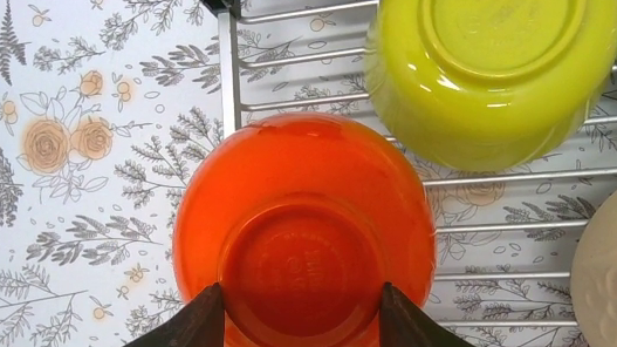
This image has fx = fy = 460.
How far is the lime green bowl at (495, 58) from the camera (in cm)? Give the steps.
Physical size ~ 10.1 cm
Edges: (364, 62), (612, 62)
Apparent size = 612 - 364 = 248 px
Distance from the camera = focal length * physical size / apparent size = 460 * 10.1 / 248 = 18.7 cm
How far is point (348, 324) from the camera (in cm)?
14.7
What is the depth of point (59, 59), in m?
0.325
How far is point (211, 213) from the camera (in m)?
0.156
